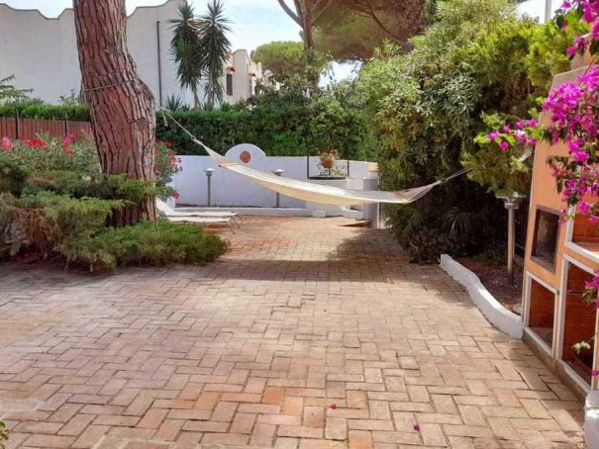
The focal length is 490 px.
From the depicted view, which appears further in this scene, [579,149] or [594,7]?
[579,149]

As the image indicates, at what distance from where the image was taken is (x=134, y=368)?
257 cm

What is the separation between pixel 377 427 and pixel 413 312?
64.3 inches

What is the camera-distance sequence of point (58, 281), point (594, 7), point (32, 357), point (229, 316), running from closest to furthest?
point (594, 7) → point (32, 357) → point (229, 316) → point (58, 281)

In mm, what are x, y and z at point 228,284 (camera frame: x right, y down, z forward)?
(-623, 518, 4302)

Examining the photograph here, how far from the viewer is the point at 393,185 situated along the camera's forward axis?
5717mm

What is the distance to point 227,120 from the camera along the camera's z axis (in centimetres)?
1026

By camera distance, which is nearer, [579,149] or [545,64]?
[579,149]

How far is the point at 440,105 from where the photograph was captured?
186 inches

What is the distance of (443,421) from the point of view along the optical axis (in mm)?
2111

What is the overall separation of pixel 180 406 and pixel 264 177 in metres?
3.68

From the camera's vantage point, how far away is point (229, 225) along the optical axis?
7.76 meters

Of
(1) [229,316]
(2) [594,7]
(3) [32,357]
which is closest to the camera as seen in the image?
(2) [594,7]

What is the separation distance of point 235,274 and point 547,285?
2.78 m

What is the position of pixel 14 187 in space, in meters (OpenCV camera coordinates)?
(-2.71, -0.35, 4.58)

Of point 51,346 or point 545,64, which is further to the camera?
point 545,64

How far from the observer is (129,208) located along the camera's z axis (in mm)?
5144

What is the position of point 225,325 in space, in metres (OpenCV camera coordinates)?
(-0.49, 0.66, 3.26)

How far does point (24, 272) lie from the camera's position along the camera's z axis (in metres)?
4.56

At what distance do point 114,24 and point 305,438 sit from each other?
4498mm

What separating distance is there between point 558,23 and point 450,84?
3.57 meters

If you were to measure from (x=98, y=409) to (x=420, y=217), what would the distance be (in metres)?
4.09

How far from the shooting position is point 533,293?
2.99 m
